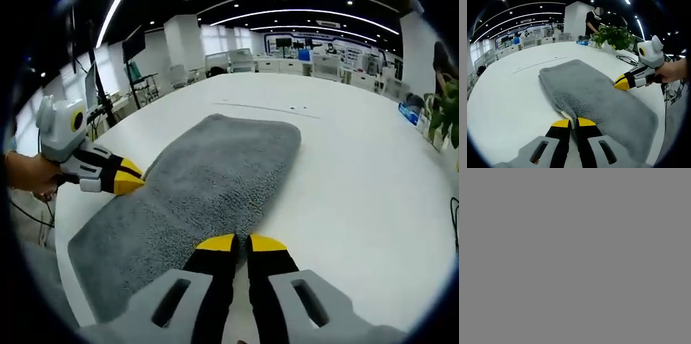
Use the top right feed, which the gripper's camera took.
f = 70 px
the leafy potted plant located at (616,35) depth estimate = 17.8 in
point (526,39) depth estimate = 64.5 in
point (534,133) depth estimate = 3.7 in
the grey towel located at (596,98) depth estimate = 6.0 in
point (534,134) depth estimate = 3.6 in
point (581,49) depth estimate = 22.4 in
